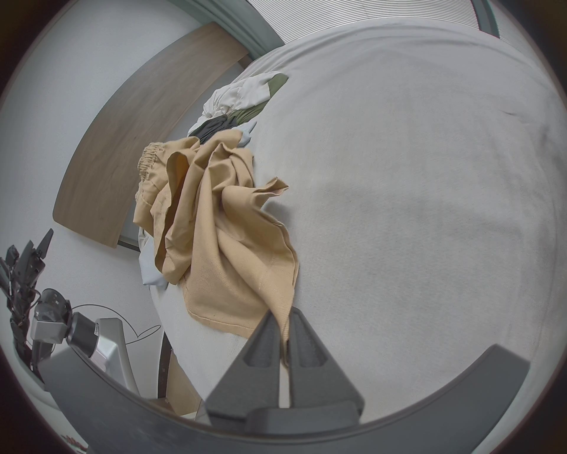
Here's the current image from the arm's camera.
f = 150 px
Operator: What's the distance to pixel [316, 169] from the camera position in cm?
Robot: 14.3 cm
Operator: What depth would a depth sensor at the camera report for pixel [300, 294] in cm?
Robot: 11.1 cm
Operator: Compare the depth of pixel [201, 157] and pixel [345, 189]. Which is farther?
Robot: Pixel [201, 157]
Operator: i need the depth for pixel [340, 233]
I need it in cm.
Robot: 10.9 cm
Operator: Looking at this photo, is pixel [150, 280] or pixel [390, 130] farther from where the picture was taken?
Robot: Pixel [150, 280]
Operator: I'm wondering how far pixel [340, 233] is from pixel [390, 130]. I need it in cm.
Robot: 11.1 cm
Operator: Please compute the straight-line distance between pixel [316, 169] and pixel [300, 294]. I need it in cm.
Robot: 11.4 cm
